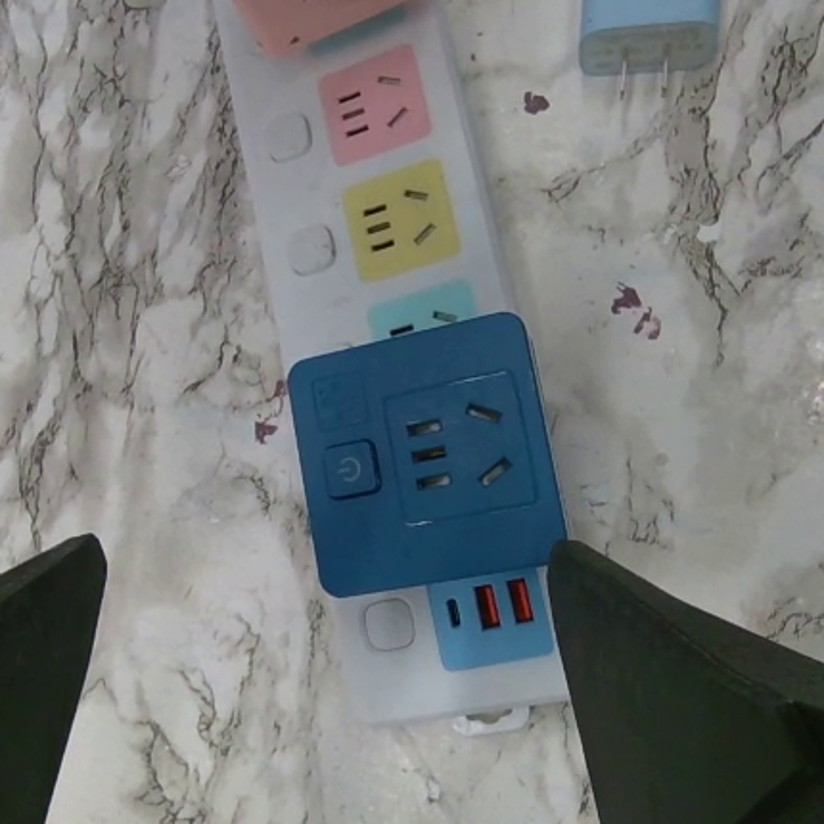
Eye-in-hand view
1. Gripper aimed at the yellow socket at column 395, row 223, within 1 centimetre?
nope
2. The gripper needs to line up with the blue cube adapter at column 430, row 455; what side-to-side move does that take? I need it in centimeters. Round it.
2 centimetres right
3. aligned with the power strip at column 317, row 244 within 1 centimetre?
nope
4. By how much, and which way, is the small light-blue plug at column 650, row 27 off to the side of the gripper? I need it in centimeters. Round it.
10 centimetres right
5. How far apart are the fingertips and the USB ports at column 491, row 610? I need it in centimeters. Round it.
about 9 centimetres
